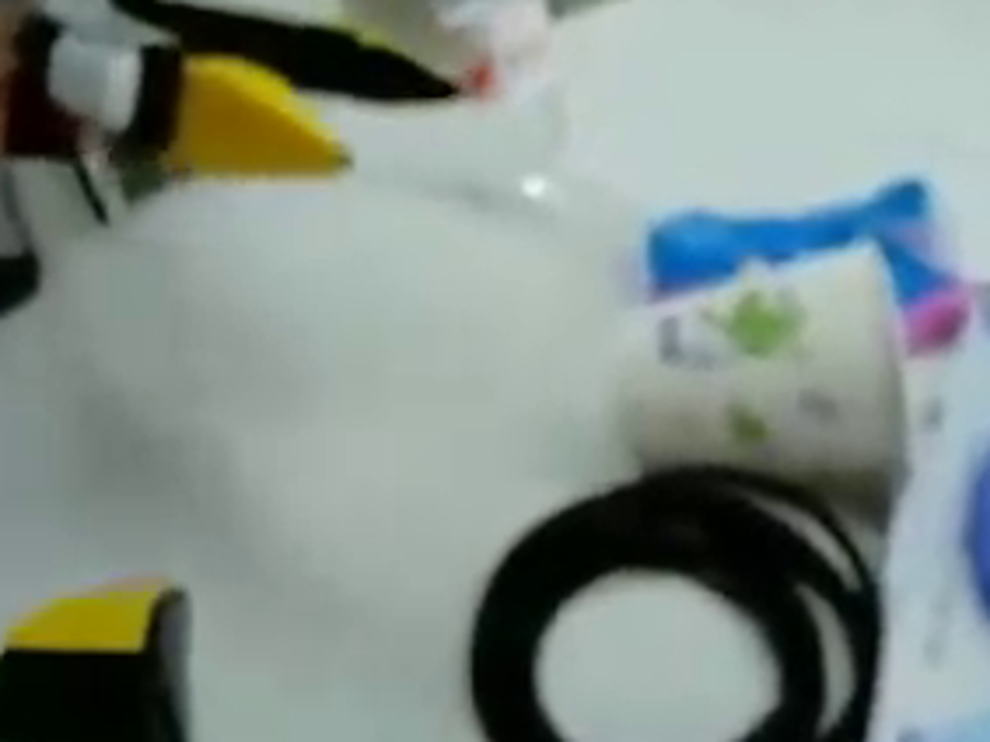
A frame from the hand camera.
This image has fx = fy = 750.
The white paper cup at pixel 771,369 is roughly 3.1 inches across.
